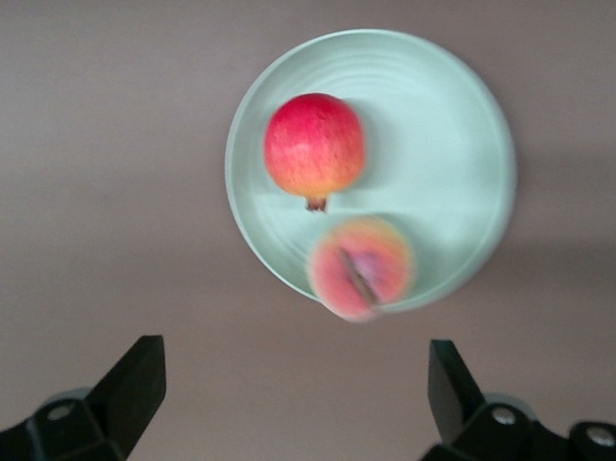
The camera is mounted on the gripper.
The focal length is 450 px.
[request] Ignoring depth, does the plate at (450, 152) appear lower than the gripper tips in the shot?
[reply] nope
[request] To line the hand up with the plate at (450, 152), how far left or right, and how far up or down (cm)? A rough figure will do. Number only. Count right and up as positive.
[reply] (11, 6)
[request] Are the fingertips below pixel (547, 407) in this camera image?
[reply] nope
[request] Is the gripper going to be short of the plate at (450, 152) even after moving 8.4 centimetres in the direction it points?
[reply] yep
